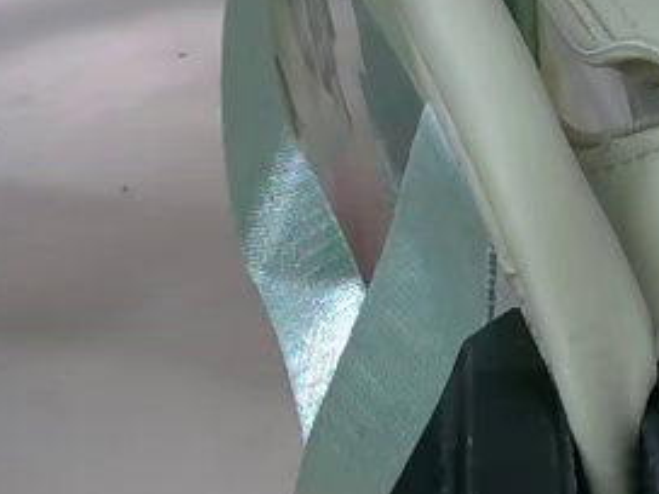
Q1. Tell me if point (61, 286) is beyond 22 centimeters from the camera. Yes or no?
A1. Yes

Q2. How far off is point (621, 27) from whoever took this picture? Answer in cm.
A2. 11.6

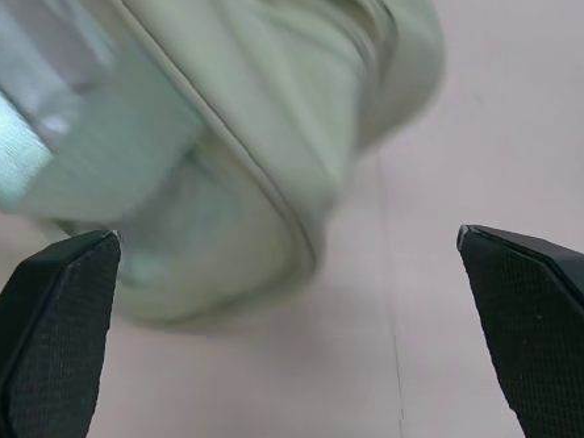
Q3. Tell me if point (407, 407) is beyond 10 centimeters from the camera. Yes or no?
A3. Yes

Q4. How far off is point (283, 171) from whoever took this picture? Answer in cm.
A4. 11.5

